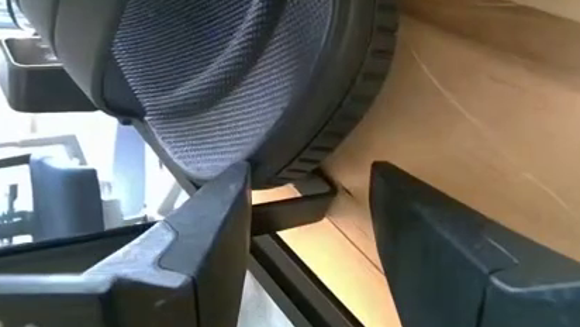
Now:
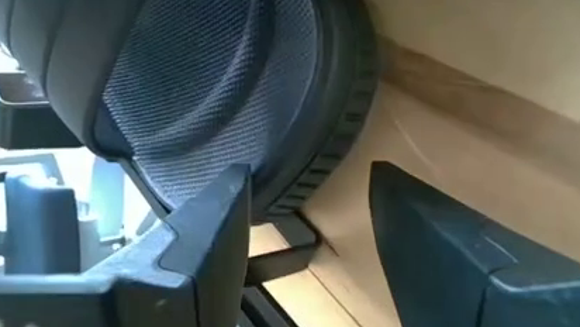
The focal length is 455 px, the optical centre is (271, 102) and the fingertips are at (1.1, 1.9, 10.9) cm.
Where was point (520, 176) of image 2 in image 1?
[552, 101]
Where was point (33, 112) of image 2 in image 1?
[46, 73]
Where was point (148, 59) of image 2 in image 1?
[156, 15]
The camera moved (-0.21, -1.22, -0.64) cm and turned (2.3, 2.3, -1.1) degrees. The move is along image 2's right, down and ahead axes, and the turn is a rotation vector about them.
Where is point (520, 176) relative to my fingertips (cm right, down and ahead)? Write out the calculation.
Same point in image 1: (552, 101)
Lens distortion: small
With the camera's turn undone = (552, 101) rotated by (-2.3, -2.3, 1.1) degrees = (527, 124)
Disparity in y = 124 - 176 = -52 px
Pixels from centre = 124 - 102 = 22 px
Depth = (focal length · move down - pixels from centre · move ahead) / disparity = (455 · (-1.22) - 22 · (-0.64)) / (-52) = (-555.1 - (-14.08)) / (-52) = -541.02 / (-52) = 10.4 cm
Right of the camera = (x - centre x) · depth / focal length = (520 - 271) · 10.4 / 455 = 5.7 cm
Down from the camera = (y - centre y) · depth / focal length = (176 - 102) · 10.4 / 455 = 1.7 cm
Offset = (right, down, depth) - fingertips = (5.7, 1.7, 10.4) - (1.1, 1.9, 10.9) = (4.6, -0.2, -0.5) cm
Between the fingers? maybe
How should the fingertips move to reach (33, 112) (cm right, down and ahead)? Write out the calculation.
Same point in image 1: (46, 73)
Lens distortion: small
With the camera's turn undone = (46, 73) rotated by (-2.3, -2.3, 1.1) degrees = (24, 86)
Disparity in y = 86 - 112 = -26 px
Pixels from centre = 86 - 102 = -16 px
Depth = (focal length · move down - pixels from centre · move ahead) / disparity = (455 · (-1.22) - (-16) · (-0.64)) / (-26) = (-555.1 - 10.24) / (-26) = -565.34 / (-26) = 21.7 cm
Right of the camera ≈ -11.5 cm
Down from the camera ≈ 0.5 cm
Offset = (right, down, depth) - fingertips = (-11.5, 0.5, 21.7) - (1.1, 1.9, 10.9) = (-12.6, -1.4, 10.8) cm
Between the fingers? no
